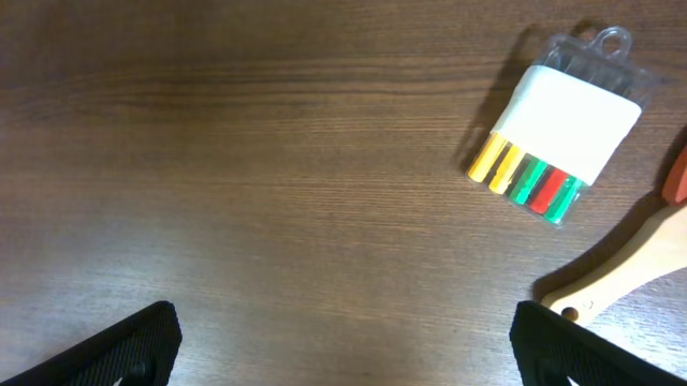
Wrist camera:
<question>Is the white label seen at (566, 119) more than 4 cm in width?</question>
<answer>Yes</answer>
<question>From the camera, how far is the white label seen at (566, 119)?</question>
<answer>It's 223 mm away.</answer>
